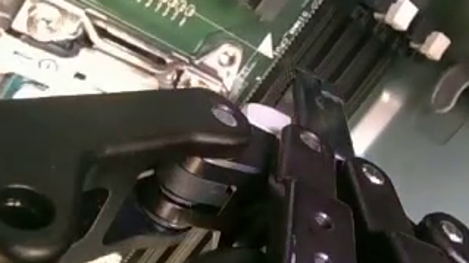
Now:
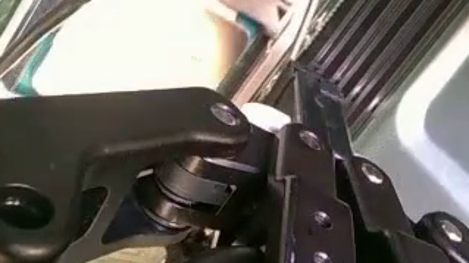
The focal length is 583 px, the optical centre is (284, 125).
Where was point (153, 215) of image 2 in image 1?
on the gripper
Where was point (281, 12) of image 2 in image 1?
hidden
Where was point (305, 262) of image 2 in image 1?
on the gripper
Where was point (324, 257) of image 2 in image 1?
on the gripper
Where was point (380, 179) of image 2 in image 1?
on the gripper
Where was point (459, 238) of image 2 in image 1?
on the gripper
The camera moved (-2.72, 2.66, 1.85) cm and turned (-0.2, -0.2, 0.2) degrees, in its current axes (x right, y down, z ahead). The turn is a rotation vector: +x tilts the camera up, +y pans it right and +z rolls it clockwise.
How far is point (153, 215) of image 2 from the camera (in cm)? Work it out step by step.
Match in image 1: it moves with the camera, so can't triangulate
Depth ≈ 10.5 cm
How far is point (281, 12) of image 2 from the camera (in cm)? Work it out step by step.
Match in image 1: hidden, so can't triangulate
Depth ≈ 15.1 cm
